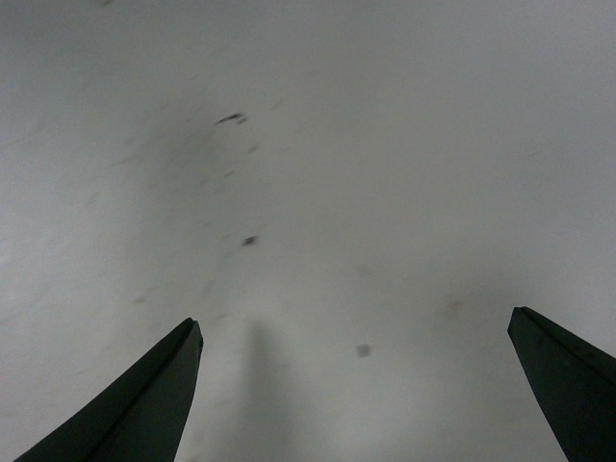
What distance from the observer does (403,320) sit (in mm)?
148

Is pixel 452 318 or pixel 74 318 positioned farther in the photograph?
pixel 452 318

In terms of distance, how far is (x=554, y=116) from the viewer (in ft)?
0.600

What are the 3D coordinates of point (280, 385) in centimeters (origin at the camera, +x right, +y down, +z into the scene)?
(-1.0, 5.2, 13.3)

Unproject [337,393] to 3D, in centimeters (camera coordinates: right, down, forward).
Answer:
(1.0, 5.7, 13.8)

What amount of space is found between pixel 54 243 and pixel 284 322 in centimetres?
7.9

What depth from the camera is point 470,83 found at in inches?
6.84

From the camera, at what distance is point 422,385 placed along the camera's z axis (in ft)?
0.477

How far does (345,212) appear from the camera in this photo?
0.487 feet

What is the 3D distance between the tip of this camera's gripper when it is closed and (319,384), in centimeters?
4.8

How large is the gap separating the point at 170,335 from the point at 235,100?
0.092 metres

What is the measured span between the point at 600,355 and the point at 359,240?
84 millimetres

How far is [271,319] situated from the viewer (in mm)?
136

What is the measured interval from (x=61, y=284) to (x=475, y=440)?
0.516ft

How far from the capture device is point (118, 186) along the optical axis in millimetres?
128

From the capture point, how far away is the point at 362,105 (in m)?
0.157

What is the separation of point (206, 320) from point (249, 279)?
2.0cm

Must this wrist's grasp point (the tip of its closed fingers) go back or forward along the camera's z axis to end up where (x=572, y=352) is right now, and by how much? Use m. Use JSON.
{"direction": "back", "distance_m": 0.022}

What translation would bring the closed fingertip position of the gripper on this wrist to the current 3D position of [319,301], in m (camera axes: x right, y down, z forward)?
(-0.004, 0.002, 0.040)

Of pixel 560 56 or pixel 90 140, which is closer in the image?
pixel 90 140

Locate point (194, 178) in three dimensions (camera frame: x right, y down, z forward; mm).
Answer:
(-40, -20, 135)

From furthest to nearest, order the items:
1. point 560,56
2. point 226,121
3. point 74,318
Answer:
point 560,56 > point 226,121 > point 74,318

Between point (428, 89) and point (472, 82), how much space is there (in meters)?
0.024

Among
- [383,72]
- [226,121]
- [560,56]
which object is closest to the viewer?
[226,121]

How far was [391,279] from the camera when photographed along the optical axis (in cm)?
14.9

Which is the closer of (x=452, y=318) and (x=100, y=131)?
(x=100, y=131)

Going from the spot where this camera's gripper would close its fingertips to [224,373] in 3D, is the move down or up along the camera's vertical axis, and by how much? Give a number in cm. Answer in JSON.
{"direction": "down", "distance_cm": 2.4}
